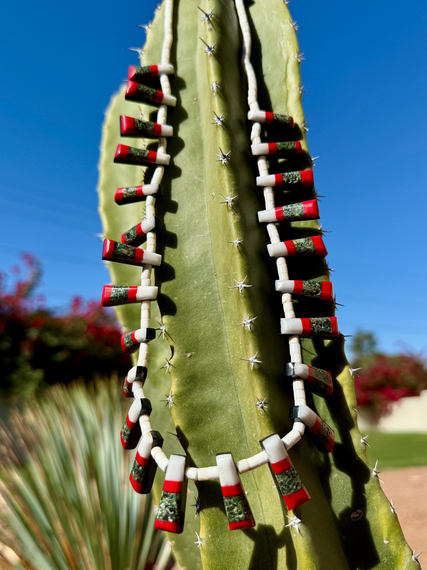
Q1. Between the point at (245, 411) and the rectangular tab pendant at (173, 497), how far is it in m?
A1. 0.045 metres.

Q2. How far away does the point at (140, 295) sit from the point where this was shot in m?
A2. 0.224 metres.

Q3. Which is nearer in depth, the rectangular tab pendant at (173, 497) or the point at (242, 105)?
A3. The rectangular tab pendant at (173, 497).

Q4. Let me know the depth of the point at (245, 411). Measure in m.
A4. 0.213 metres.

